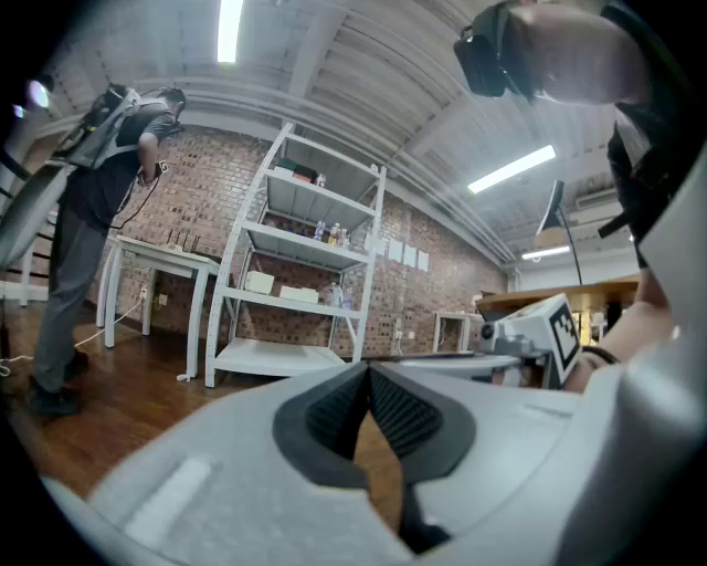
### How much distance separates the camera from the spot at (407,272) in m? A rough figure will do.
2.1

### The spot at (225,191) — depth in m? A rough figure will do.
1.3

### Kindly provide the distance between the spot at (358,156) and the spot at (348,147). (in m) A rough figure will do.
0.2

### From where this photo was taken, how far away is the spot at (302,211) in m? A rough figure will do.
1.4

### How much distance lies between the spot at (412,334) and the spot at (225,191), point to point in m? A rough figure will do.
2.7

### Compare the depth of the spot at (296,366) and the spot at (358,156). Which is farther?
spot at (358,156)

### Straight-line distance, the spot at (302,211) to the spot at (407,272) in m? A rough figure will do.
1.4

